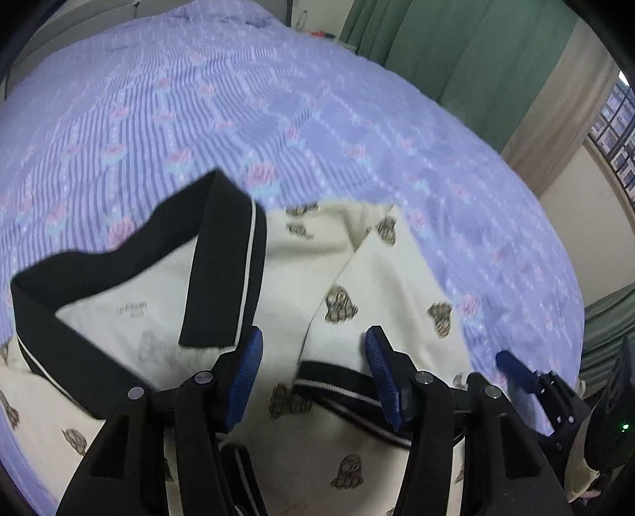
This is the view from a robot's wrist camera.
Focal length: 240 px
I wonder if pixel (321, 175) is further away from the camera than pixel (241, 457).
Yep.
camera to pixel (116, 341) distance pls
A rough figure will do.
About 9 cm.
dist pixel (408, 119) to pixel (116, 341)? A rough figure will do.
About 42 cm.
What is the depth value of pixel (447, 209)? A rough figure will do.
About 22 cm.
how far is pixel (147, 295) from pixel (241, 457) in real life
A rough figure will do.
About 9 cm.
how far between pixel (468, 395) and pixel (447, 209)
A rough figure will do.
About 20 cm.
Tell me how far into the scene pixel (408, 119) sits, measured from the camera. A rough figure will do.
About 31 cm.
